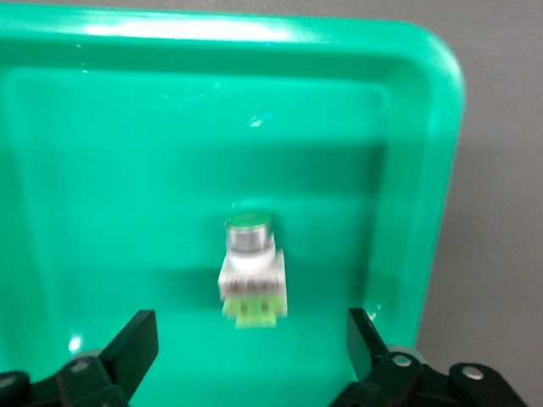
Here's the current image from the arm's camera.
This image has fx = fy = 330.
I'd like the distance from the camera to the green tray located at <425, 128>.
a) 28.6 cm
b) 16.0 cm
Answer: b
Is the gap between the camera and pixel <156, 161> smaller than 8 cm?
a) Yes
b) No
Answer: b
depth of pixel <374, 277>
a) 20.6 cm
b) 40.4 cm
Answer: a
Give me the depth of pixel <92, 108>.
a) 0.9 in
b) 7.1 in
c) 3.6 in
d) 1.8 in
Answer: b
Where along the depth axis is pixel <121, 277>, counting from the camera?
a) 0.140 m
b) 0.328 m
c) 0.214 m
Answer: c
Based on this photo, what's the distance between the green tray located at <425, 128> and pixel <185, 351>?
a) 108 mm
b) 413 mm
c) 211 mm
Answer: c
